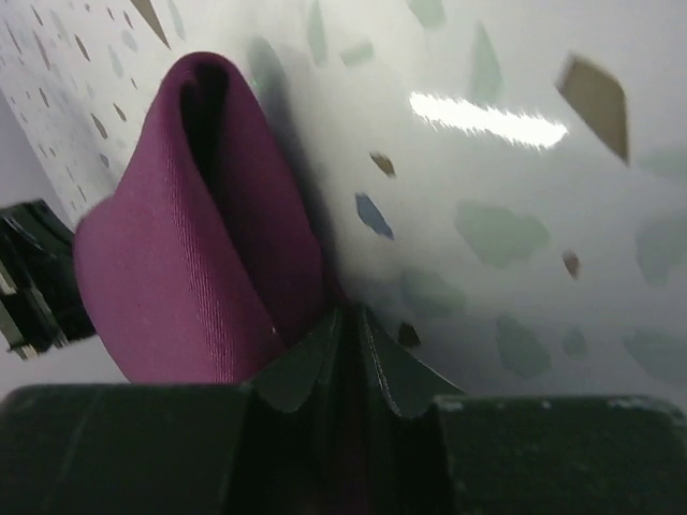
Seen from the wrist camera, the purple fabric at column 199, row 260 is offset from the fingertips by 37 millimetres to the left.
